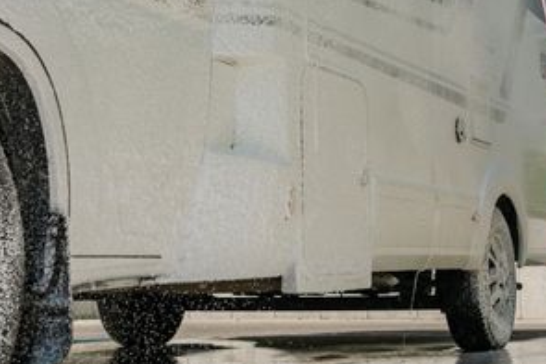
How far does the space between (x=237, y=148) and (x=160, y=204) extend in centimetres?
47

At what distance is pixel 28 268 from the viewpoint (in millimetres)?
3238

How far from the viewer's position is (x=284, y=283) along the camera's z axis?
4.27 m

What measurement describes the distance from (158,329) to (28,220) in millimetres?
4318

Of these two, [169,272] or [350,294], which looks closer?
[169,272]

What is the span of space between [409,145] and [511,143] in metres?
1.90

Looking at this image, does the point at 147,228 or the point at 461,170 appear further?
the point at 461,170

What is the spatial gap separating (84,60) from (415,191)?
246 centimetres

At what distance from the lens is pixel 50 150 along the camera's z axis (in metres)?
3.17

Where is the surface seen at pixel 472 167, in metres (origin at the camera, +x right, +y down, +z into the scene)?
(0.97, -0.07, 6.36)

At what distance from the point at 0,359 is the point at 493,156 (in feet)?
13.5

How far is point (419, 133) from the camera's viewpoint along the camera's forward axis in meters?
5.48

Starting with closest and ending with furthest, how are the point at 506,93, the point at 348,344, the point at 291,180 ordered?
the point at 291,180 < the point at 506,93 < the point at 348,344

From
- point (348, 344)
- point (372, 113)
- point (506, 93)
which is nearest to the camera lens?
point (372, 113)

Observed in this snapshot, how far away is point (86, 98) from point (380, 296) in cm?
379

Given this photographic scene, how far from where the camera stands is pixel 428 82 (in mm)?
5629

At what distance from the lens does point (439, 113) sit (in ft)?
19.0

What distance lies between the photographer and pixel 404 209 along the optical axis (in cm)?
530

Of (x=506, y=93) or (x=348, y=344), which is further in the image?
(x=348, y=344)

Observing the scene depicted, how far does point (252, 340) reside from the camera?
9.05 m

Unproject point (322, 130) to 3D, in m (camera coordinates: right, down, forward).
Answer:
(0.17, -0.17, 4.42)

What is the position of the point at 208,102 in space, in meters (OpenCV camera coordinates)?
(-0.19, -0.23, 3.79)

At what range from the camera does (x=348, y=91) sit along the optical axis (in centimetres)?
466
